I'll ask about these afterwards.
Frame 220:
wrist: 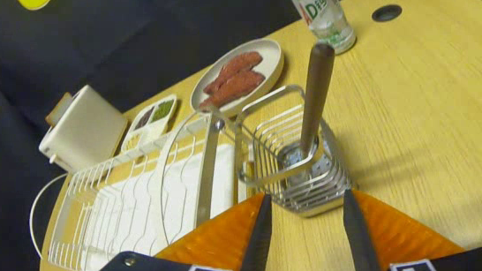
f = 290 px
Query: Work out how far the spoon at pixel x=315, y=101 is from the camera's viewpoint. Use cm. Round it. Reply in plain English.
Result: 15 centimeters or so.
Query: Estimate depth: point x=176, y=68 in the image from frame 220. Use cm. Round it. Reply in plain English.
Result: About 75 centimeters.
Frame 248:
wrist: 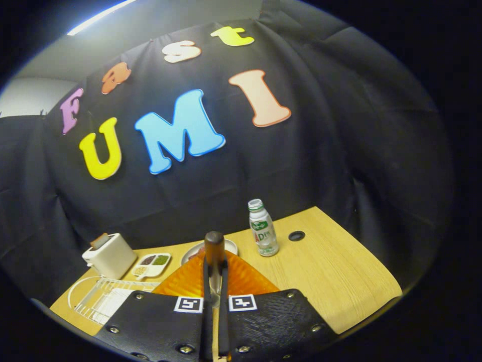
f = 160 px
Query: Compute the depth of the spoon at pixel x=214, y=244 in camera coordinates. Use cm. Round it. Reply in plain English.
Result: Depth: 10 centimeters.
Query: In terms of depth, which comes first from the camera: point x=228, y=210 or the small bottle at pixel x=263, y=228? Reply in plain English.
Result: The small bottle at pixel x=263, y=228 is the nearer one.
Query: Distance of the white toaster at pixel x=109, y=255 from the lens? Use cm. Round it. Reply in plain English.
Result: I'd say 41 centimeters.
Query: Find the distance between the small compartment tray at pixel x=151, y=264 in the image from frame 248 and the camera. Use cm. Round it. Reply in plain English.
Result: 48 centimeters.
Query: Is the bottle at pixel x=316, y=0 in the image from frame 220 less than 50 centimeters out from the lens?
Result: Yes.
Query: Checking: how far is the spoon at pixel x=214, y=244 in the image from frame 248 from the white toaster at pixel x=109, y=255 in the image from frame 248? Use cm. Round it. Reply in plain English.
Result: My estimate is 63 centimeters.
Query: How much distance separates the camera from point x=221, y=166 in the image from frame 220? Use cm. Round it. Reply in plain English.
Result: It's roughly 38 centimeters from the lens.
